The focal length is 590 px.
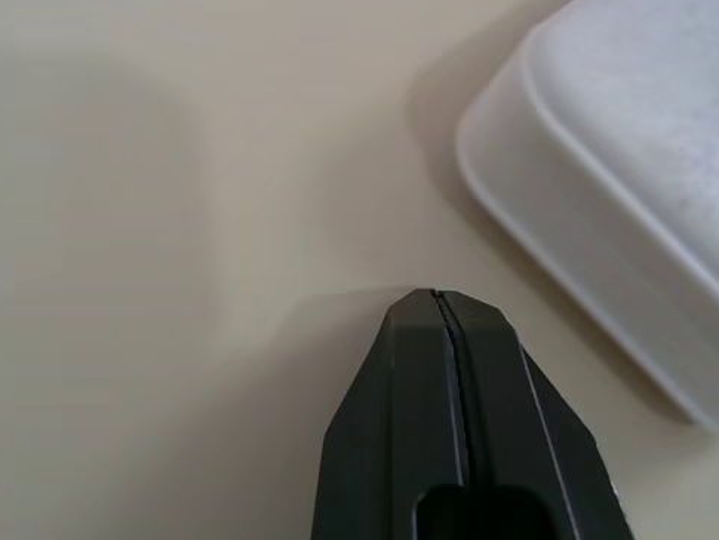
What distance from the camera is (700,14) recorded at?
0.09 m

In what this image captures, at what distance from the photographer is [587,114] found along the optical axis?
3.12 inches

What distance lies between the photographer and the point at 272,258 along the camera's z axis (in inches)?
3.76

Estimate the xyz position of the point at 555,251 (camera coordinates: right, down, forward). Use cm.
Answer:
(3.2, -0.3, 9.5)

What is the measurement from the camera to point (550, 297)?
0.344 feet

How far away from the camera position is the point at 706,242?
7.6 cm

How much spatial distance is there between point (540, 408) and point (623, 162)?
0.04 m

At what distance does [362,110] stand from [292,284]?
3.6 cm

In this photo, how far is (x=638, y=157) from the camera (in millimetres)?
77

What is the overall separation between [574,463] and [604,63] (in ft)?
0.19

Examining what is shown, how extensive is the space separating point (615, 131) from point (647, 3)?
1.17 inches

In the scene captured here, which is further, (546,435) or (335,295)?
(335,295)

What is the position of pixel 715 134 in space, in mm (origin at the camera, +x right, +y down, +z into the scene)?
(52, -20, 83)

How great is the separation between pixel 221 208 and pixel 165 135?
0.02 metres

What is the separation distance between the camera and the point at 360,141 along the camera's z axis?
4.17 inches

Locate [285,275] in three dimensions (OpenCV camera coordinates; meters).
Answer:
(-0.012, 0.001, 0.095)

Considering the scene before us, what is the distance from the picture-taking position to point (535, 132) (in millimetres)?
85

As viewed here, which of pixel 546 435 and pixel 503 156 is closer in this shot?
pixel 546 435

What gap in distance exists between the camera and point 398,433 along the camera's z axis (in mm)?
60

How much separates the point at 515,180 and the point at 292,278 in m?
0.04
